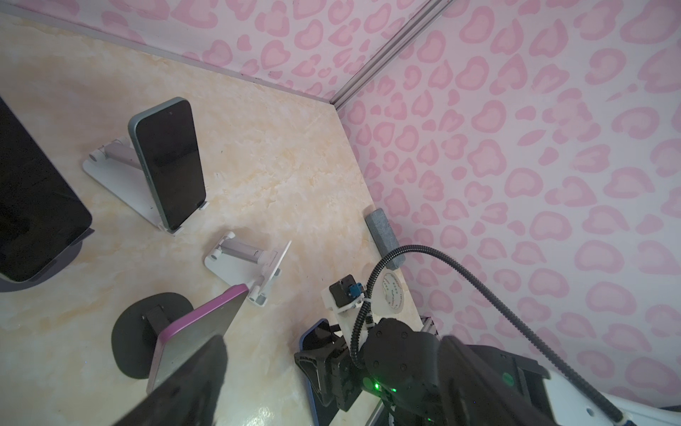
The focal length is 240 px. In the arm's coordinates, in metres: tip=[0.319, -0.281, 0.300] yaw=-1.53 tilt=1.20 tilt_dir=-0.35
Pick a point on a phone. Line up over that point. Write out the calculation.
Phone: at (161, 130)
Going straight down, the gripper lands at: (154, 365)
Gap right in the picture ≈ -0.086 m, ignoring height (the point only appears right of the landing spot because of the viewpoint)
Gap up in the picture ≈ 0.186 m
Picture right, in the arm's axes = (cos(yaw), sin(yaw)) = (cos(-1.53), sin(-1.53)) = (0.041, -0.999)
Picture up, in the arm's axes = (-sin(yaw), cos(yaw)) = (0.999, 0.041)
Move = gap right · picture right + gap up · picture up = -0.086 · (0.041, -0.999) + 0.186 · (0.999, 0.041) = (0.182, 0.094) m
Target = tip + move = (0.319, -0.281) + (0.182, 0.094) = (0.501, -0.187) m
Length of the move = √(0.182² + 0.094²) = 0.205 m
Lined up before moving (within 0.02 m)? 0.205 ≥ 0.02, so no
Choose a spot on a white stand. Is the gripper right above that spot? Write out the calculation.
White stand: at (228, 261)
Going straight down, the gripper lands at: (154, 365)
Gap right in the picture ≈ 0.050 m
Gap up in the picture ≈ 0.128 m
Picture right, in the arm's axes = (cos(yaw), sin(yaw)) = (cos(-1.53), sin(-1.53)) = (0.041, -0.999)
Picture up, in the arm's axes = (-sin(yaw), cos(yaw)) = (0.999, 0.041)
Move = gap right · picture right + gap up · picture up = 0.050 · (0.041, -0.999) + 0.128 · (0.999, 0.041) = (0.130, -0.045) m
Target = tip + move = (0.319, -0.281) + (0.130, -0.045) = (0.449, -0.326) m
Length of the move = √(0.130² + (-0.045)²) = 0.138 m
Lined up (within 0.02 m)? 0.138 ≥ 0.02, so no
